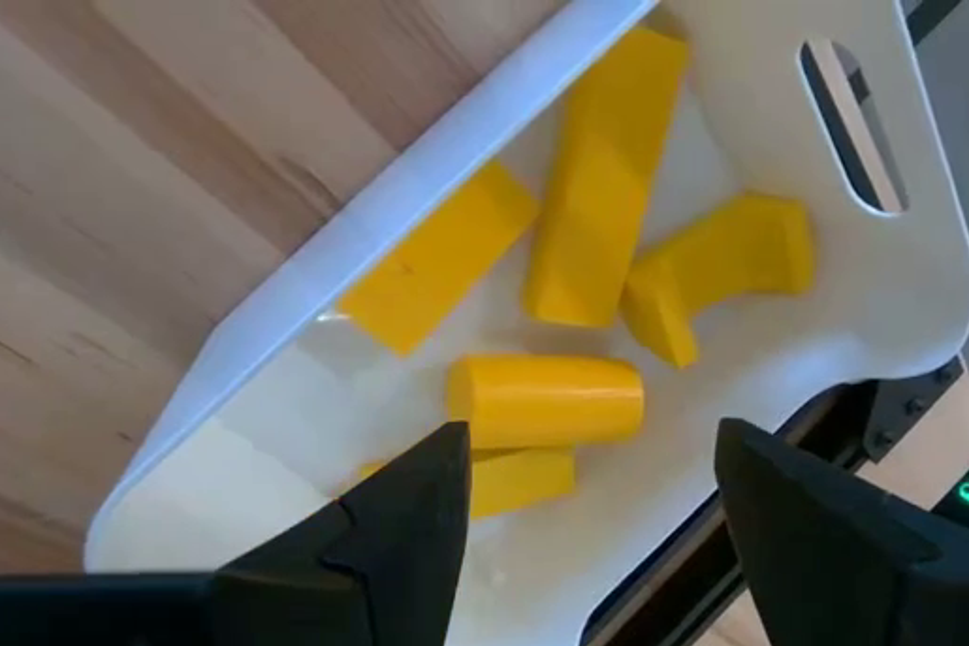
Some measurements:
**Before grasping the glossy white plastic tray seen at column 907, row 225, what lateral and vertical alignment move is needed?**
9.4 centimetres to the right and 2.6 centimetres up, then it's aligned.

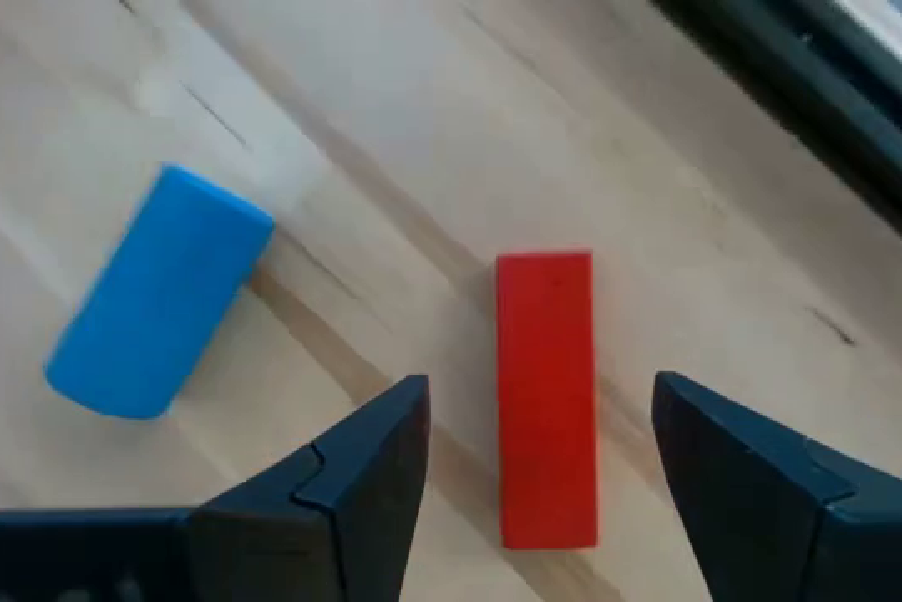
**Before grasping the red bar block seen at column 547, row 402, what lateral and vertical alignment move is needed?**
0.3 centimetres to the right and 1.7 centimetres down, then it's aligned.

